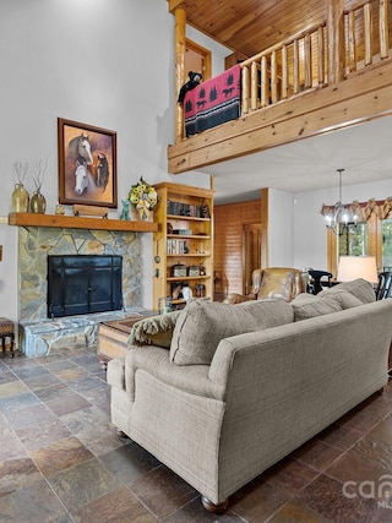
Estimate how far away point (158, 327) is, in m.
2.05
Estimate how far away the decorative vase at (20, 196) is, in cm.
417.2
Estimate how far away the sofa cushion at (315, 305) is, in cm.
229.5
